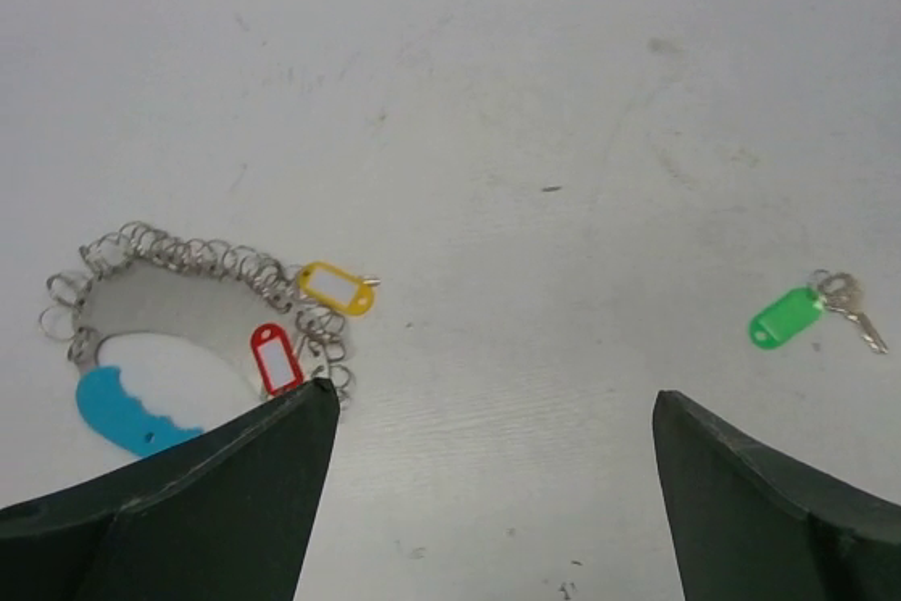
**To put the tiny silver key where the red tag located at (269,344) is, should it go right or left in the photo? Return JSON.**
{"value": "left"}

**The gripper won't move. Which way, right or left in this image, does the yellow tag located at (345,292) have to travel to get in line with it? Return JSON.**
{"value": "right"}

**Judging by the photo, are the gripper fingertips left of the bright green tag located at (793,313) or right of it? Return JSON.**
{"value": "left"}

